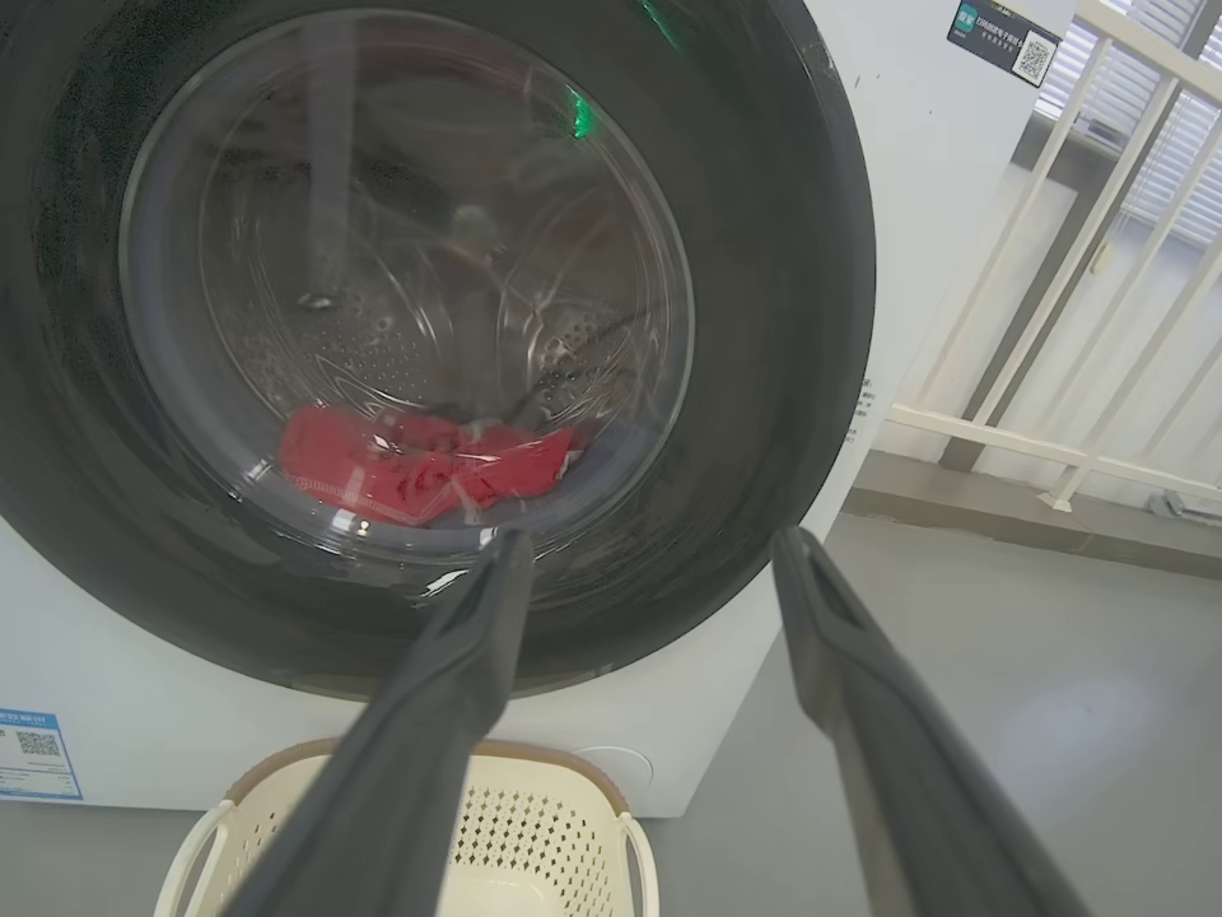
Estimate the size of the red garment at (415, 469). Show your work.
True size ≈ 18.2 cm
Edges: (279, 457), (555, 483)
Apparent size = √((555 − 279)² + (483 − 457)²) = 277 px
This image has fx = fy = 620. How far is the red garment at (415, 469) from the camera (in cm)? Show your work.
Distance from the camera = focal length × true size / apparent size = 620 × 18.2 / 277 = 40.7 cm
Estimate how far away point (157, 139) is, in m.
0.279
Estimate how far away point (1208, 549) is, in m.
1.792
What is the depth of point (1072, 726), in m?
1.002
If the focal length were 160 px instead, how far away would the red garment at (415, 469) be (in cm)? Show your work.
Distance from the camera = focal length × true size / apparent size = 160 × 18.2 / 277 = 10.5 cm
